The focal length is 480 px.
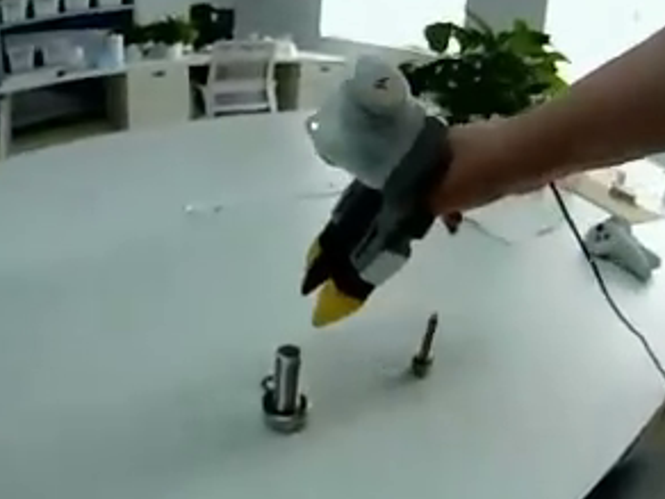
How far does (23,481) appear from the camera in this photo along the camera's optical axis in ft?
0.872

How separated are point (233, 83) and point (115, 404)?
1.866m

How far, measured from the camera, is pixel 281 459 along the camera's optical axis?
0.325 m

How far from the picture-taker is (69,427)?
1.048ft

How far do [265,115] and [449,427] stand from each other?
1078mm

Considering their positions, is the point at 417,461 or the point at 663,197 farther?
the point at 663,197

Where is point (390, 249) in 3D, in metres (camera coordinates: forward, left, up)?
(0.338, -0.041, 0.001)

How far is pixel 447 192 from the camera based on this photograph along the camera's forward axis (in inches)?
12.63

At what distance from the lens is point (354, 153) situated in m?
0.299

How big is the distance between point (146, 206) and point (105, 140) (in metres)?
0.454

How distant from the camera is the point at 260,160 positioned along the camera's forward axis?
91.4 centimetres

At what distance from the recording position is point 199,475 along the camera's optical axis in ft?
0.993

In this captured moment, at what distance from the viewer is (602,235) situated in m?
0.736

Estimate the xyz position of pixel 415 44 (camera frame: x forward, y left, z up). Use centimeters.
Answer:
(382.1, -73.5, 175.8)

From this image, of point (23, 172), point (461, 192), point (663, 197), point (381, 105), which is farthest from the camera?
point (663, 197)

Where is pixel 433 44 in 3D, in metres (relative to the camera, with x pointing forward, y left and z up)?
(1.150, -0.268, 0.533)

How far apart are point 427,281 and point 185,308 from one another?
0.283 m

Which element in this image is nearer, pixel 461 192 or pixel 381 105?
pixel 381 105

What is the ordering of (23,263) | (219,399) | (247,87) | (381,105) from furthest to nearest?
(247,87) → (23,263) → (219,399) → (381,105)

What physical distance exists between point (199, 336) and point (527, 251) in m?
0.506

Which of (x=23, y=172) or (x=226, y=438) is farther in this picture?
(x=23, y=172)

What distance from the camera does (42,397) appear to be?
1.119ft

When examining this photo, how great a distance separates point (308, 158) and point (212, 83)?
123.0cm
